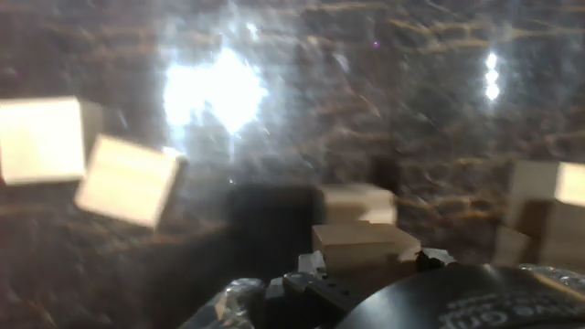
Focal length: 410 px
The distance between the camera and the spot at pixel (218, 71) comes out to 31.6 centimeters.
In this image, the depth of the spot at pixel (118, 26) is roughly 30.3 centimeters.
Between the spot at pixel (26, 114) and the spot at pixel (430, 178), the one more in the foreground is the spot at pixel (26, 114).
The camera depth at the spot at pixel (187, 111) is 31.5 centimeters.
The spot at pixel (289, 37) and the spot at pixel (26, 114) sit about 18.6 centimeters from each other.
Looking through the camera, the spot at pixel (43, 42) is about 29.6 centimeters away.
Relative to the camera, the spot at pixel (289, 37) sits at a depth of 32.2 centimeters.
